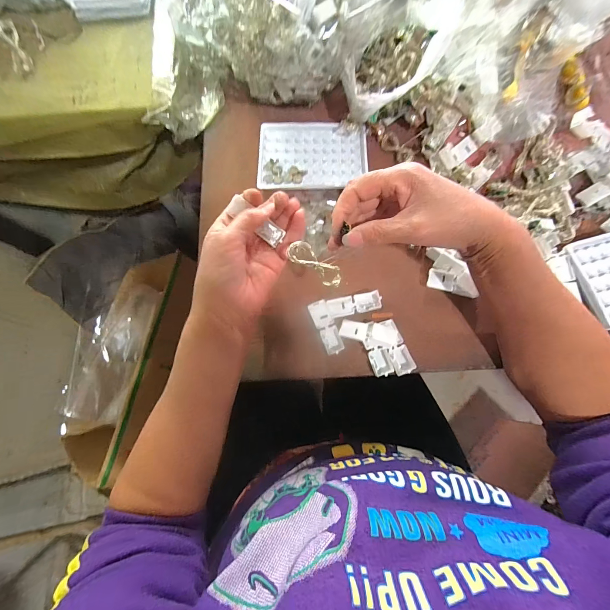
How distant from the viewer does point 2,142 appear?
38.9 cm

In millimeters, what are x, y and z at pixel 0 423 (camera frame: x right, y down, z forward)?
(-592, 231, 595)

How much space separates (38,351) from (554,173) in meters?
0.970

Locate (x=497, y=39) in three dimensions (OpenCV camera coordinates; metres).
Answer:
(0.205, -0.283, 0.326)

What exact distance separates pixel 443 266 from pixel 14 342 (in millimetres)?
828

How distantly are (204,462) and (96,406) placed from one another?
2.134 feet

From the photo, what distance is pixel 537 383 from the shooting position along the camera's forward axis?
273mm

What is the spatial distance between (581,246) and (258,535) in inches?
16.30

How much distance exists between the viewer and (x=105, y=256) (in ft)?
2.471

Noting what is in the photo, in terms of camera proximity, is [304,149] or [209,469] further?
[304,149]

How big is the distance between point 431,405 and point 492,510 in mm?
268

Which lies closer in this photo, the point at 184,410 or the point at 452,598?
the point at 452,598

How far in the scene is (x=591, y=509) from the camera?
0.220m

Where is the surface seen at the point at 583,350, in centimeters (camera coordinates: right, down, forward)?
(22.3, 3.7, 24.4)

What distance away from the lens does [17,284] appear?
65.6 cm

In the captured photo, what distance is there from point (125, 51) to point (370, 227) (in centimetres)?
40.6

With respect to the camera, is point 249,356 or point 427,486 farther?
point 249,356

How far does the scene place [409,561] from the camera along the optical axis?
19.2cm

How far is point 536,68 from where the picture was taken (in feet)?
1.057

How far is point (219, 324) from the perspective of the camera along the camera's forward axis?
0.243 m

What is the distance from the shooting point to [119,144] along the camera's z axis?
0.394 meters

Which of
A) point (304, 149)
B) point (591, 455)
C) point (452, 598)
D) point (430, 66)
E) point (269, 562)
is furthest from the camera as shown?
point (304, 149)

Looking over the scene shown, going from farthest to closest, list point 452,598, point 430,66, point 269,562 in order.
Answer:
point 430,66
point 269,562
point 452,598
